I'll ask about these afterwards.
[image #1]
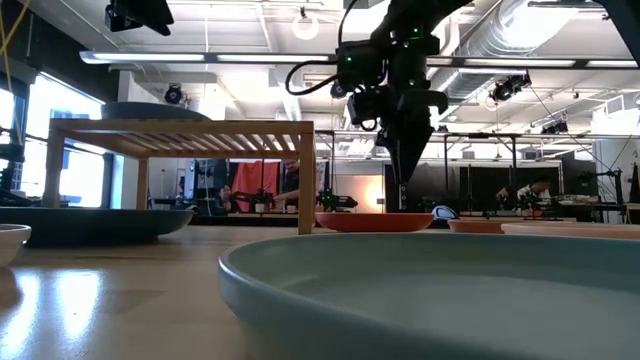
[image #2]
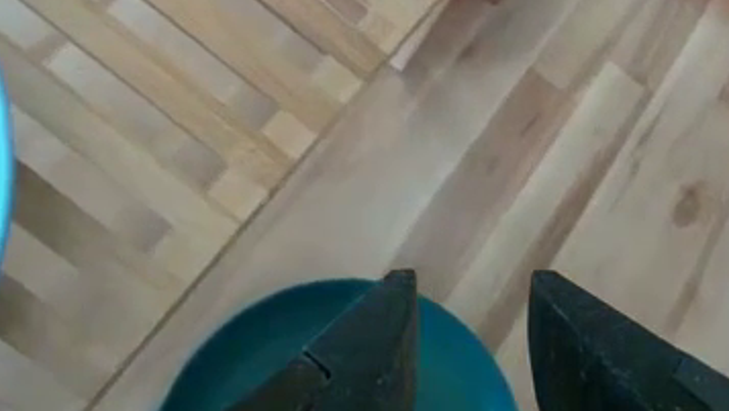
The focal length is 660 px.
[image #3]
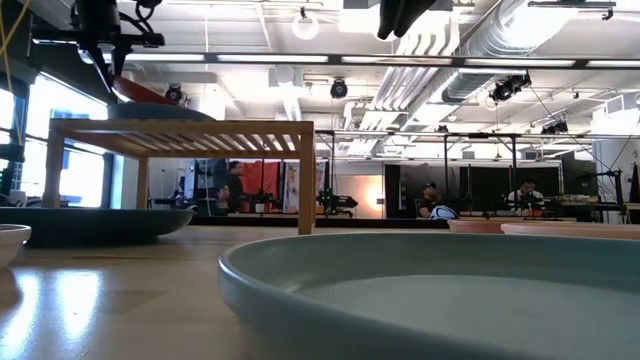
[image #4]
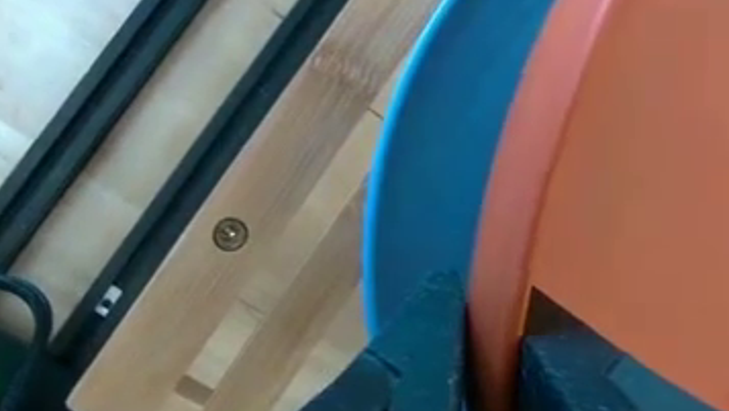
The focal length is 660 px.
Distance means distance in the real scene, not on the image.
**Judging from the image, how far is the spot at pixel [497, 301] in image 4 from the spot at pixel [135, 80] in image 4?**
278 mm

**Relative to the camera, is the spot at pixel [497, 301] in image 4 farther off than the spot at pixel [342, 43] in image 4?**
no

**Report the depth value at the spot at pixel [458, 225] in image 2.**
418 mm

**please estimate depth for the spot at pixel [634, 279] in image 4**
125 mm

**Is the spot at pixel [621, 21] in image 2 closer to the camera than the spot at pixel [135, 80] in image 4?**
no

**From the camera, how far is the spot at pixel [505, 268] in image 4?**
80 mm

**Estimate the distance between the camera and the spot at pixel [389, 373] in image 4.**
70 mm

